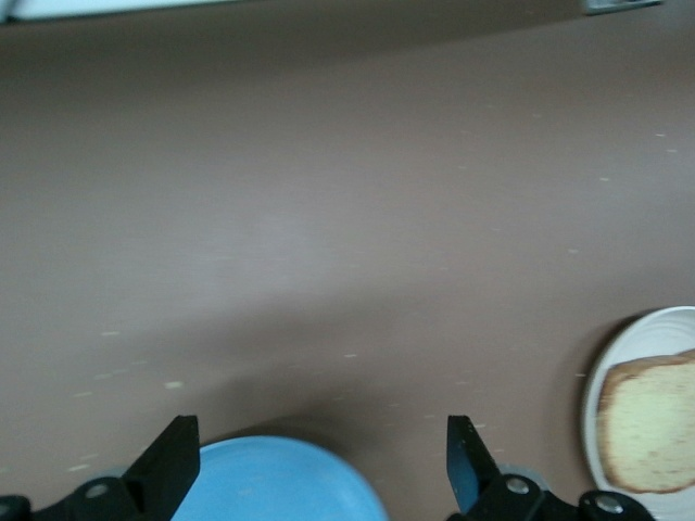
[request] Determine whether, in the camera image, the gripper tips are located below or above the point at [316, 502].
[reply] Above.
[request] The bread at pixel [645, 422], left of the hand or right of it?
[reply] Right.
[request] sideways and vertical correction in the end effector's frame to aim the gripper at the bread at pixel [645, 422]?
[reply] Right by 26.8cm, then down by 9.4cm.
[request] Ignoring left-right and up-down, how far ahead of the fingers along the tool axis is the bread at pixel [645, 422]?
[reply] About 19.5cm.
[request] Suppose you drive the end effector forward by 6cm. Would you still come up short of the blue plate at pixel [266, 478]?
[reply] Yep.
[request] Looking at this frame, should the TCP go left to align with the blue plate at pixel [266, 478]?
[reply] Yep.
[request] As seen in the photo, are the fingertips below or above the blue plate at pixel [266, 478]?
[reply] Above.
